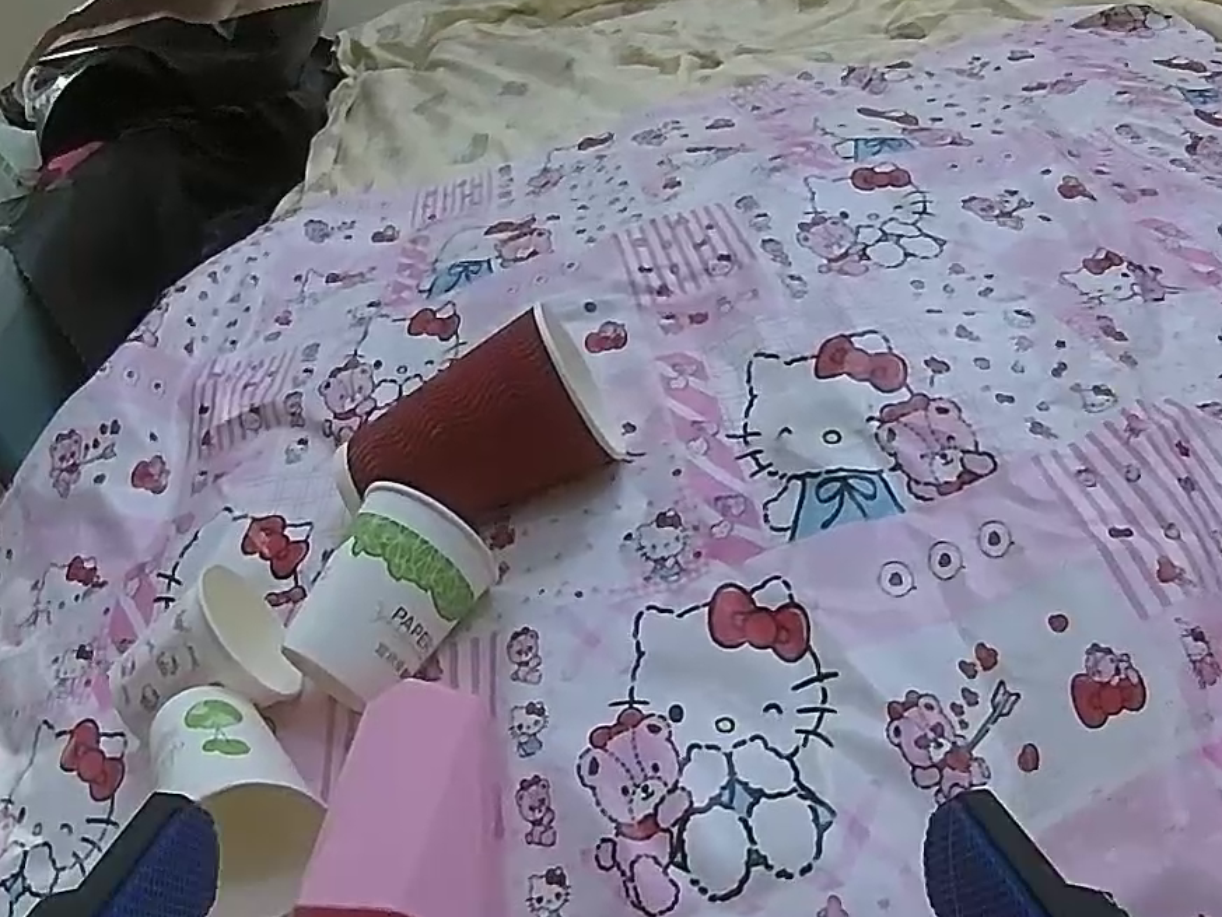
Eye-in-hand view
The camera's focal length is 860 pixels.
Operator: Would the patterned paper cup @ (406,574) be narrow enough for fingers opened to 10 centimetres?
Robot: Yes.
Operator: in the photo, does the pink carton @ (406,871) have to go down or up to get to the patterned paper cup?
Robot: Up.
